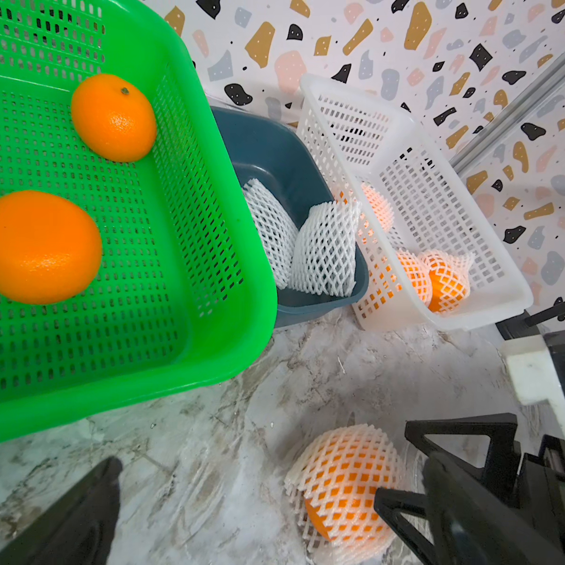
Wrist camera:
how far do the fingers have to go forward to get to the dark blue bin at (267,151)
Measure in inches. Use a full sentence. The dark blue bin at (267,151) lies ahead of the gripper tips, along the gripper axis, by 14.9 inches.
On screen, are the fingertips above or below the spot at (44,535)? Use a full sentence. In the image, the fingertips are above the spot at (44,535).
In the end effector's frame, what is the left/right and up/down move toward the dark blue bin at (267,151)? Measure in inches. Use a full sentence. Aligning the claw with the dark blue bin at (267,151) in the gripper frame takes 0.1 inches left and 2.2 inches up.
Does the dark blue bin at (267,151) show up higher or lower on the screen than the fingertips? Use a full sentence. The dark blue bin at (267,151) is higher in the picture.
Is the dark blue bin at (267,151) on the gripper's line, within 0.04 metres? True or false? False
